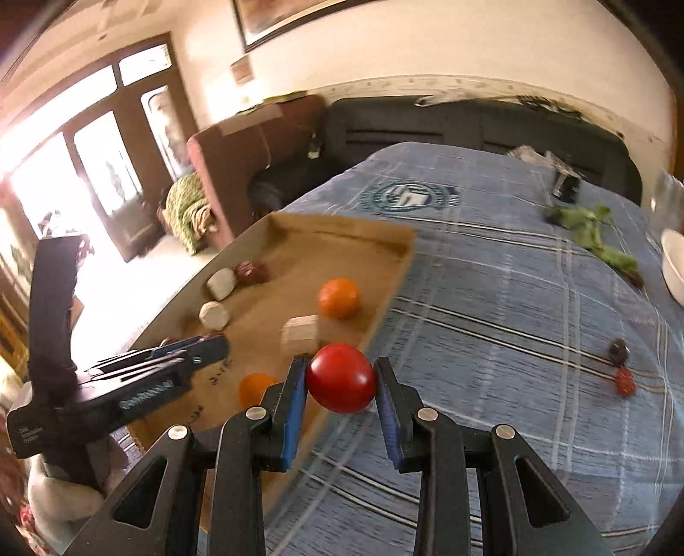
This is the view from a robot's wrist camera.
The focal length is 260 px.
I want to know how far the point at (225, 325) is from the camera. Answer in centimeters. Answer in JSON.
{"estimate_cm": 25}
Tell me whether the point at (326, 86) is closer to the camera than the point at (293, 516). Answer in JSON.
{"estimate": false}
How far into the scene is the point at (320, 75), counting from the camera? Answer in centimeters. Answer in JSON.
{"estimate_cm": 138}
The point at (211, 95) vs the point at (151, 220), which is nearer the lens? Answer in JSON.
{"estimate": "point at (211, 95)"}
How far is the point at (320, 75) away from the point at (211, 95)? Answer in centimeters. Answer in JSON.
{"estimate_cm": 158}
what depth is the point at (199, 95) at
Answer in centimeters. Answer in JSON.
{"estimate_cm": 211}
